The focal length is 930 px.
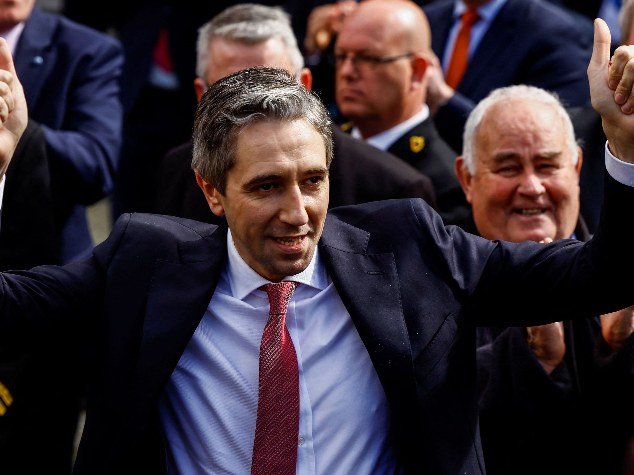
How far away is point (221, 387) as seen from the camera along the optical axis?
2.55m

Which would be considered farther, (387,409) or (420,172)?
(420,172)

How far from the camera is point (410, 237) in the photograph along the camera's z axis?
8.54 ft

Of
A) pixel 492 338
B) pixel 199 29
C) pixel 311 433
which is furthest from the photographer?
pixel 199 29

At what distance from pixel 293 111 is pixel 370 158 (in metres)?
1.37

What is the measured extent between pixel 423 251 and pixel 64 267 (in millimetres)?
1010

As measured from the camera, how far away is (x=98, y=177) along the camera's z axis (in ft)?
13.9

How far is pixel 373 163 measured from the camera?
3.86 m

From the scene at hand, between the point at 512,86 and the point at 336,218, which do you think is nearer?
the point at 336,218

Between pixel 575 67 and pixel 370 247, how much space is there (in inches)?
106

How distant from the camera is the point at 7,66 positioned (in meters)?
2.48

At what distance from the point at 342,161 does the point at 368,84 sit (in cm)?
83

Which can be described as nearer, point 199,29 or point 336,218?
point 336,218

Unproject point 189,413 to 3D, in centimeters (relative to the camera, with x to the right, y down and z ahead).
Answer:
(-35, 49, 256)

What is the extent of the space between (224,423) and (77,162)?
1.95m

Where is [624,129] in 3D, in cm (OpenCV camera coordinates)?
(73, -26, 222)

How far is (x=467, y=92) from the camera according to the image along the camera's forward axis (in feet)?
16.3

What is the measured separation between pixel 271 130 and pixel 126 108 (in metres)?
3.23

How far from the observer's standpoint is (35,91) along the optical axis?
4.31 meters

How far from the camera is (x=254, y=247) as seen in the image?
2.58 meters

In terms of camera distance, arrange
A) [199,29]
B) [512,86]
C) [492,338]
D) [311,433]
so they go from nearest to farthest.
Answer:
1. [311,433]
2. [492,338]
3. [512,86]
4. [199,29]

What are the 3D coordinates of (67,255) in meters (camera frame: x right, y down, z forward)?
(-1.15, 0.08, 4.23)

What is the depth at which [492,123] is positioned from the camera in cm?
361
